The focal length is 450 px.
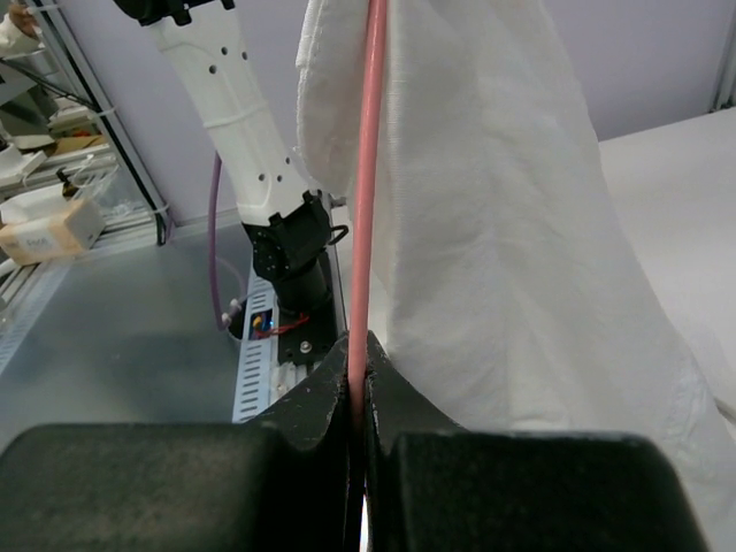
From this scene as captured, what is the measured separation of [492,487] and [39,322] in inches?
32.14

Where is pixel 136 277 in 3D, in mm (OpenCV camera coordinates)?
(-369, -3, 714)

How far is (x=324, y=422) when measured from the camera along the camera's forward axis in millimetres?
78

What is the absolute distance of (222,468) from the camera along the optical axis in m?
0.032

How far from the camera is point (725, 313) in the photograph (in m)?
0.439

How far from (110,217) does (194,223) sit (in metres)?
0.227

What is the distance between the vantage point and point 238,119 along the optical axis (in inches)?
15.88

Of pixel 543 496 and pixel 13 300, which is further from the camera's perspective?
pixel 13 300

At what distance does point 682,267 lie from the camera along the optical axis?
496 mm

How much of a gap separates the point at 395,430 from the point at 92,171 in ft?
4.181

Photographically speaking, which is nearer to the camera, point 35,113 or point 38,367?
point 38,367

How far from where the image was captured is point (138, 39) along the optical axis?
63.7 centimetres

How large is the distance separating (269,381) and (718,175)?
652 mm

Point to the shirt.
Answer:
(495, 230)

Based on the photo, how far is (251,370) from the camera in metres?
0.510

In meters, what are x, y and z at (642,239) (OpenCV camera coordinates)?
(0.334, -0.049, 0.543)

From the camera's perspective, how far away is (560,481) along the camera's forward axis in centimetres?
3.2

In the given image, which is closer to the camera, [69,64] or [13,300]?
[69,64]
